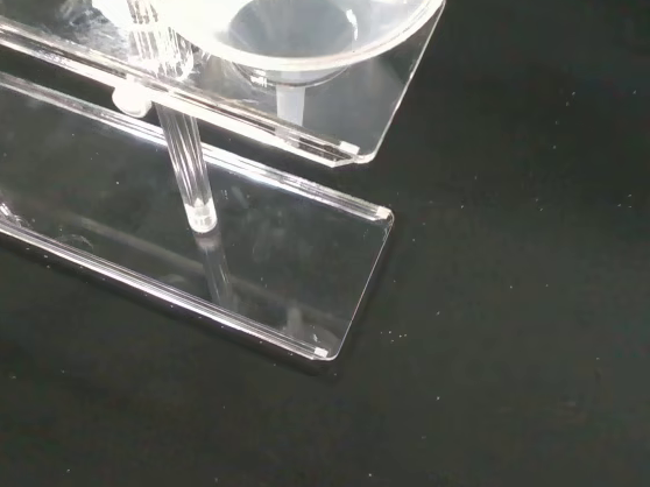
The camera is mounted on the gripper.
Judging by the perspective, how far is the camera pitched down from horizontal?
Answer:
63°
